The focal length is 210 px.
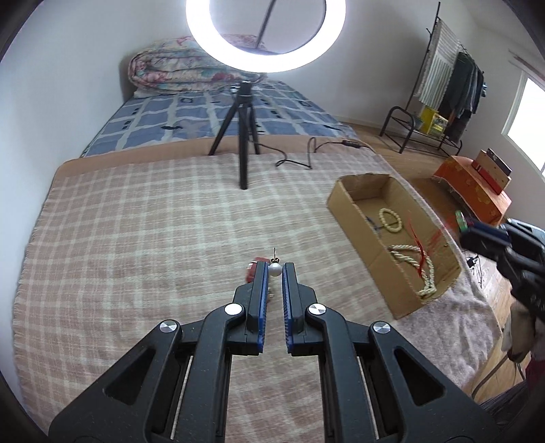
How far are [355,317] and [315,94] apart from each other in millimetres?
1790

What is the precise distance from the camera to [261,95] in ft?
3.11

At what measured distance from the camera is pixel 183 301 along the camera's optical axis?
0.23 metres

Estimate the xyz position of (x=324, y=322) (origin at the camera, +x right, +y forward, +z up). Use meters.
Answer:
(0.020, 0.071, -0.041)

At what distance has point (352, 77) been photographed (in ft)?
4.92

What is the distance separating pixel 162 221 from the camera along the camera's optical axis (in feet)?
1.00

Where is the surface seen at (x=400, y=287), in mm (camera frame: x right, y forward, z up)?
(175, 239, -100)

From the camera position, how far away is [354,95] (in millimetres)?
1655

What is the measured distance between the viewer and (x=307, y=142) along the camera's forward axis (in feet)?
1.91

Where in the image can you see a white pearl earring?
(274,269)

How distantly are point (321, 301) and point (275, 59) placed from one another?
0.38m

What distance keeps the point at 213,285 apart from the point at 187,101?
2.719 ft

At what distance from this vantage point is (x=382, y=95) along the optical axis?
169.6 centimetres

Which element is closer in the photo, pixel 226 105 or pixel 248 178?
pixel 248 178

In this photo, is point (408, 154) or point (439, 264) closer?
point (439, 264)

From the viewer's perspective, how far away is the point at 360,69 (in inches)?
56.94

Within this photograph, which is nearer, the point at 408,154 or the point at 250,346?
the point at 250,346
